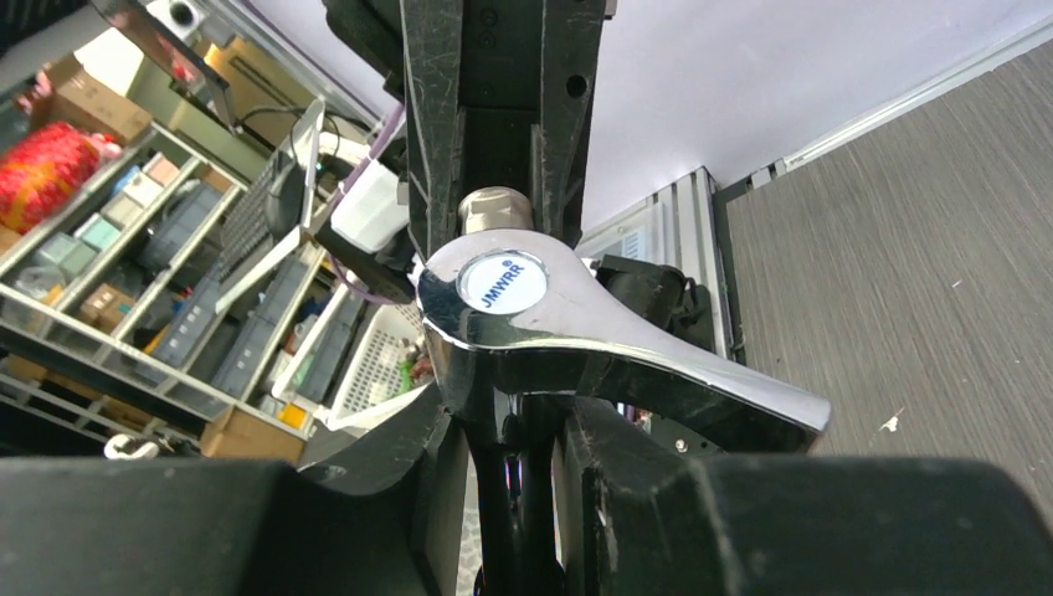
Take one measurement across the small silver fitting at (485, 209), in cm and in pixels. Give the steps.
True span ~ 2.2 cm
Opposite edges: (458, 212), (530, 206)
Apparent span = sqrt((530 - 458)**2 + (212 - 206)**2) = 72 px
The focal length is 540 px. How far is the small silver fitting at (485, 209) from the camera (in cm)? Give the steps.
Distance from the camera = focal length * true span / apparent span = 540 * 2.2 / 72 = 16.5 cm
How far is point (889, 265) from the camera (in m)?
0.45
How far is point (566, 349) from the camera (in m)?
0.08
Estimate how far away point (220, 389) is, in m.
3.42
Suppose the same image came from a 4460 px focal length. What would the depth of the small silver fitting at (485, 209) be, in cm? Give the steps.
Distance from the camera = focal length * true span / apparent span = 4460 * 2.2 / 72 = 136.3 cm
